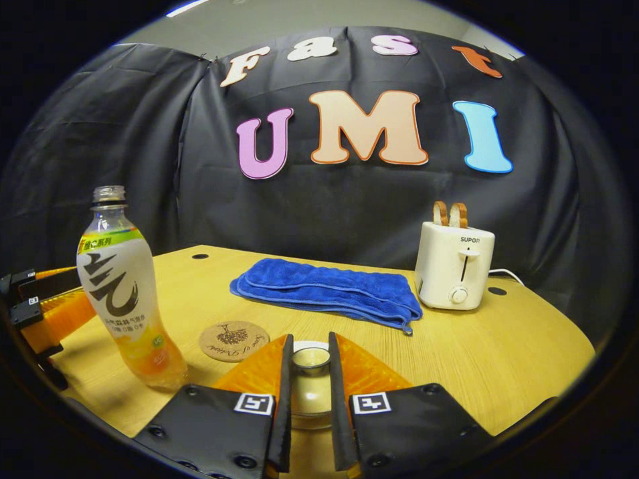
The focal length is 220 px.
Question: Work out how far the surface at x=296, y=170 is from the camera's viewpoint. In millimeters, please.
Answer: That's 702 mm.

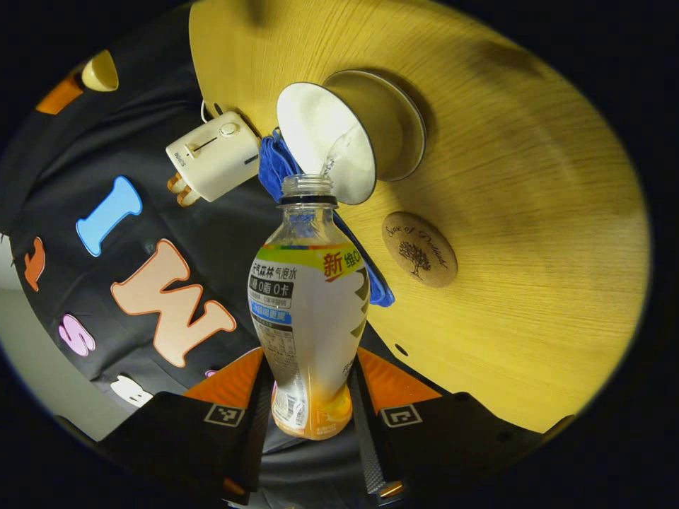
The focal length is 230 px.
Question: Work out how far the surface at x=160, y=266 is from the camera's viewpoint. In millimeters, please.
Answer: That's 519 mm.

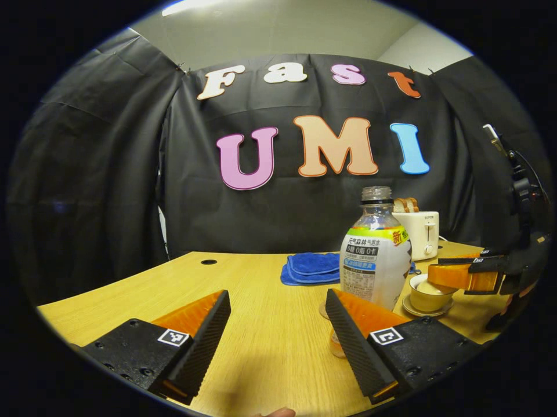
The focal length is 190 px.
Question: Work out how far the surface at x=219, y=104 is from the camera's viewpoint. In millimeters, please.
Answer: That's 768 mm.

